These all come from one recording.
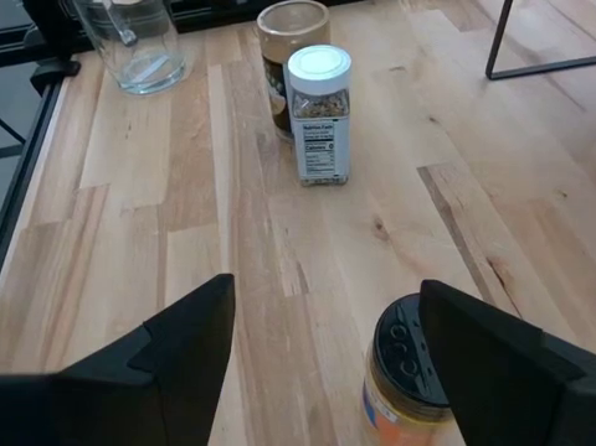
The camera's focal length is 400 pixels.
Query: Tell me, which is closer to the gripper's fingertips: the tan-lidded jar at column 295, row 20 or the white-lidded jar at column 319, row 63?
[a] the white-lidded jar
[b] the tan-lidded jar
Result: [a]
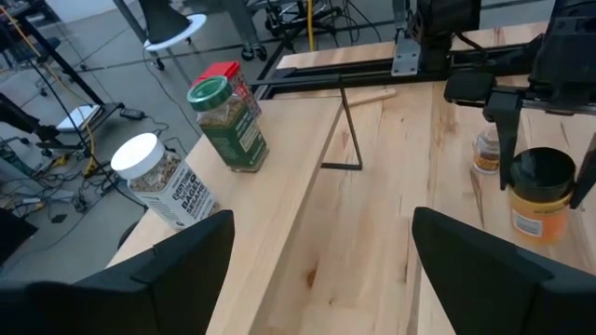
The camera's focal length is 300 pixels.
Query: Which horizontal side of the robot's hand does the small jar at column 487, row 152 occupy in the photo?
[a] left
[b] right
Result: [b]
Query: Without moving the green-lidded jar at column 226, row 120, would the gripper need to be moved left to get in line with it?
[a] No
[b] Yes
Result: [b]
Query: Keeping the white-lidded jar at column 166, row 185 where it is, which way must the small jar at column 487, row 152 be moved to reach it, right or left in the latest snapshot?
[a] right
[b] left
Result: [b]
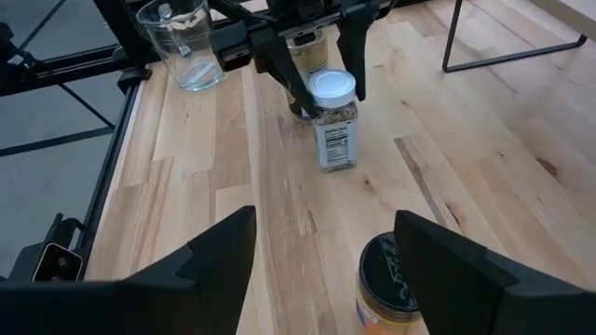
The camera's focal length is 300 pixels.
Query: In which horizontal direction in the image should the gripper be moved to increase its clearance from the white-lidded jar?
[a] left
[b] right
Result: [a]
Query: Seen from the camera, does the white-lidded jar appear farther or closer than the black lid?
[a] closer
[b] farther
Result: [b]
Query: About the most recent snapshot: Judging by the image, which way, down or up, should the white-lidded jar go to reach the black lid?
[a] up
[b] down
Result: [b]
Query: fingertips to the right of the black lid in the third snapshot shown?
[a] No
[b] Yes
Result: [a]
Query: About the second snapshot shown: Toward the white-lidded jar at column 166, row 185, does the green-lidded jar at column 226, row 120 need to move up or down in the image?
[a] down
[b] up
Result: [a]
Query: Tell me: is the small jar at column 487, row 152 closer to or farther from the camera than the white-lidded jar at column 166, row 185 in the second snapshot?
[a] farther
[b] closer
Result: [a]
